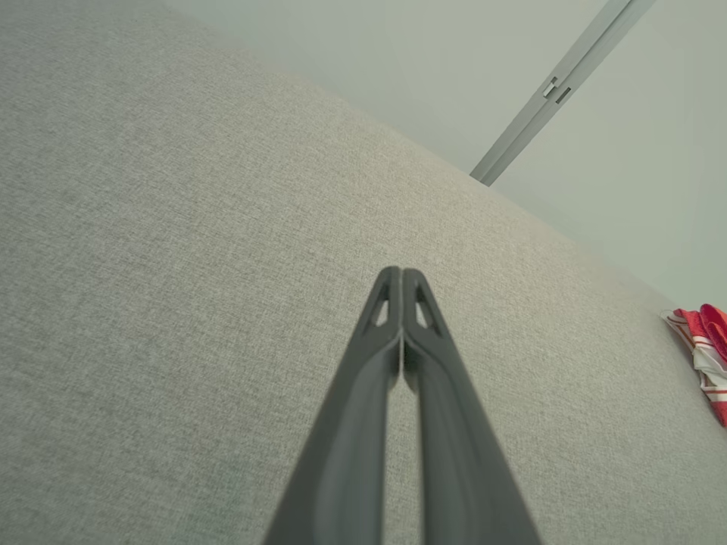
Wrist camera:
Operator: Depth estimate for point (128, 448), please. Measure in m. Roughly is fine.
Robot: 0.15
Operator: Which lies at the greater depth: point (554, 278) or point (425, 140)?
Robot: point (425, 140)
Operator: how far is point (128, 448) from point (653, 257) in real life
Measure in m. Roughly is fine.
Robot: 1.09
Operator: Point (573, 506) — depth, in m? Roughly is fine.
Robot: 0.22
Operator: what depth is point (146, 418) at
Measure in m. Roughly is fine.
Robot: 0.16
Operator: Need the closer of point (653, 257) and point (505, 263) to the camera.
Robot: point (505, 263)
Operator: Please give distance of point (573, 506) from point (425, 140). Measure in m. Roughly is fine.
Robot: 0.66
